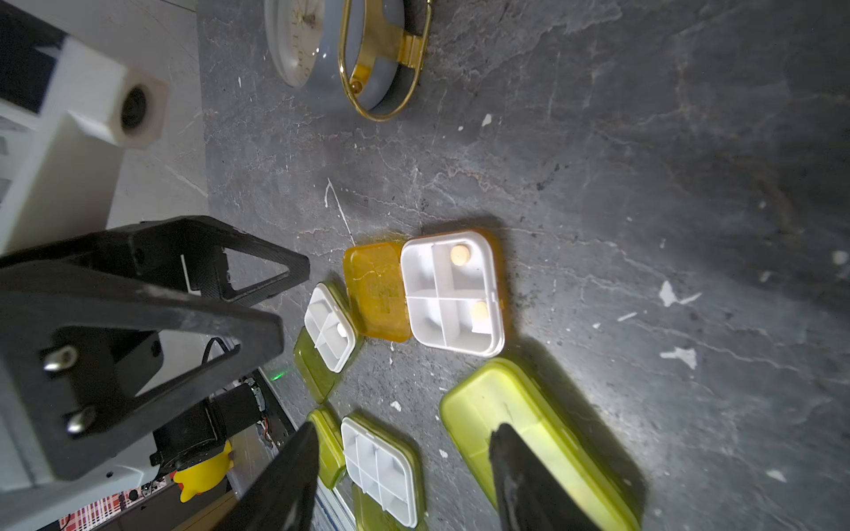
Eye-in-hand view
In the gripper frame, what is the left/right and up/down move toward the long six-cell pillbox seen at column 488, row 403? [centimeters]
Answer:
4.4 centimeters right; 5.6 centimeters down.
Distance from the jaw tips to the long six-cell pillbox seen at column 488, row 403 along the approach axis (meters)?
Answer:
0.059 meters.
